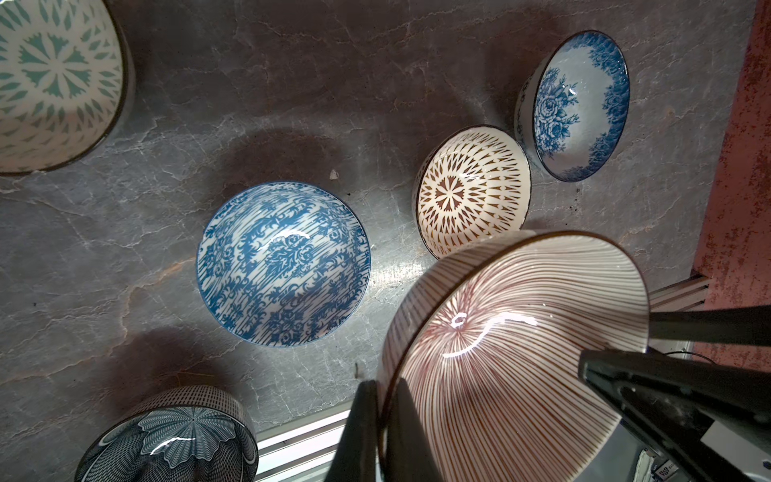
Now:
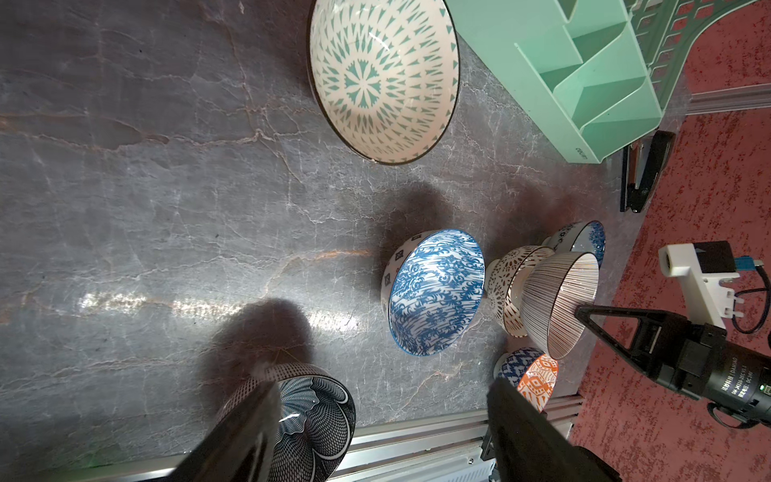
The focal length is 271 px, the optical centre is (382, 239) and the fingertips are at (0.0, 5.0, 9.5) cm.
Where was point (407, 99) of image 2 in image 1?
[115, 48]
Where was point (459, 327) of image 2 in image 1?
[358, 290]
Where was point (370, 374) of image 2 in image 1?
[308, 359]
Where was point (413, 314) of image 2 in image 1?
[311, 290]
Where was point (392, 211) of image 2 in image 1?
[224, 189]
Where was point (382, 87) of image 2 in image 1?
[85, 53]
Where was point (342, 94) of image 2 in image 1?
[38, 96]
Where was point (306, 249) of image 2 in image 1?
[140, 276]
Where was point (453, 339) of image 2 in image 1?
[352, 308]
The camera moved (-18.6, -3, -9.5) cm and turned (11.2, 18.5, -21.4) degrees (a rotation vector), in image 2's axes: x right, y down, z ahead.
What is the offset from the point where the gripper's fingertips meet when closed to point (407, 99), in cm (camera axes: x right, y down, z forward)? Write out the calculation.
Same point in image 1: (115, 48)
Lens distortion: small
Without the rotation = (115, 48) rotated by (-11.2, -18.5, 21.4) degrees = (63, -52)
Shift in x = 63 - 407 = -344 px
Pixels from centre = 63 - 382 = -319 px
Depth = (focal length * move right - pixels from centre * move ahead) / shift = (271 * (-18.6) - (-319) * (-9.5)) / (-344) = (-5040.6 - 3030.5) / (-344) = -8071.1 / (-344) = 23.5 cm
Right of the camera ≈ 2.2 cm
Down from the camera ≈ -11.4 cm
From the fingertips = (right, down, depth) - fingertips = (2.2, -11.4, 23.5) - (0.0, 5.0, 9.5) = (2.2, -16.4, 14.0) cm
Between the fingers? no
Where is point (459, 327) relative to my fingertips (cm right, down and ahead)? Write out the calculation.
Same point in image 1: (358, 290)
Lens distortion: small
Without the rotation = (358, 290) rotated by (-11.2, -18.5, 21.4) degrees = (230, 323)
Shift in x = 230 - 459 = -229 px
Pixels from centre = 230 - 382 = -152 px
Depth = (focal length * move right - pixels from centre * move ahead) / shift = (271 * (-18.6) - (-152) * (-9.5)) / (-229) = (-5040.6 - 1444) / (-229) = -6484.6 / (-229) = 28.3 cm
Right of the camera ≈ 8.1 cm
Down from the camera ≈ 8.6 cm
From the fingertips = (right, down, depth) - fingertips = (8.1, 8.6, 28.3) - (0.0, 5.0, 9.5) = (8.1, 3.6, 18.8) cm
Between the fingers? no
